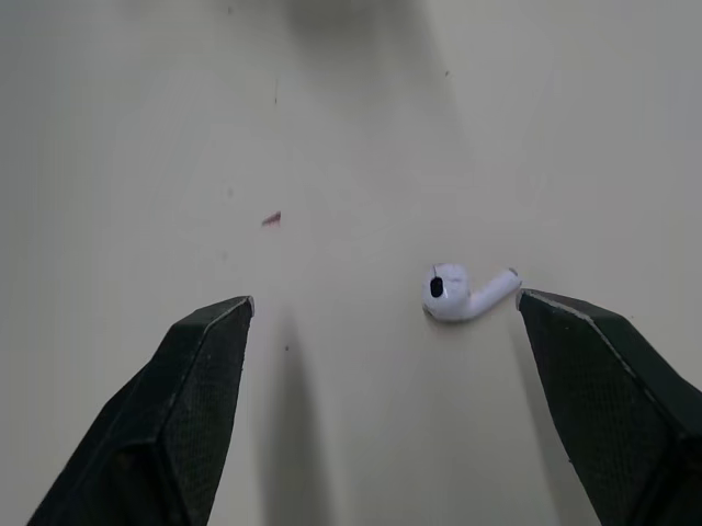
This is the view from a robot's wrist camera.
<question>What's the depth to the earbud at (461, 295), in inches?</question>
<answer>4.9 in</answer>
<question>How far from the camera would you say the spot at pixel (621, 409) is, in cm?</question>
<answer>6.5 cm</answer>
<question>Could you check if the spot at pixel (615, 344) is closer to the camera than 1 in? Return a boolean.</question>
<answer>False</answer>
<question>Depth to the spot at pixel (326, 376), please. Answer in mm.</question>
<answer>127 mm</answer>
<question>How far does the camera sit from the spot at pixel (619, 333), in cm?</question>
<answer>7.1 cm</answer>
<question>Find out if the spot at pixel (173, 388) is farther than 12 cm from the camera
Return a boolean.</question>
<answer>False</answer>
